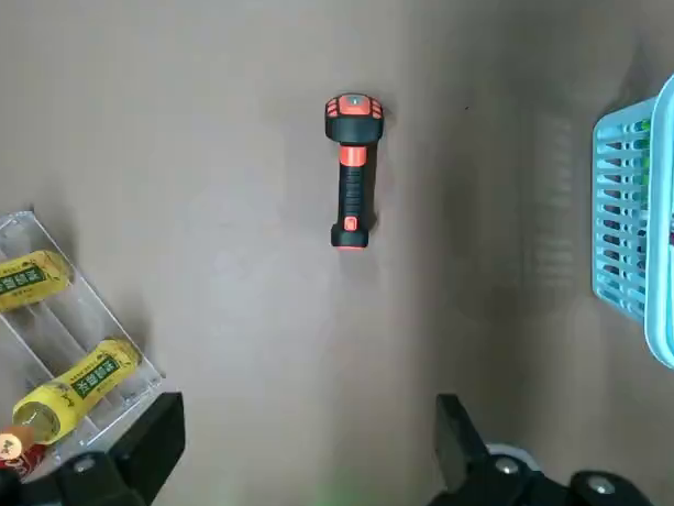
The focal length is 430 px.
What is the distance between the spot at (501, 366) and the scanner located at (349, 174), measured point to point? I need it in millimeters.
368 mm.
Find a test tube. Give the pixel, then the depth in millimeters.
Not in view.
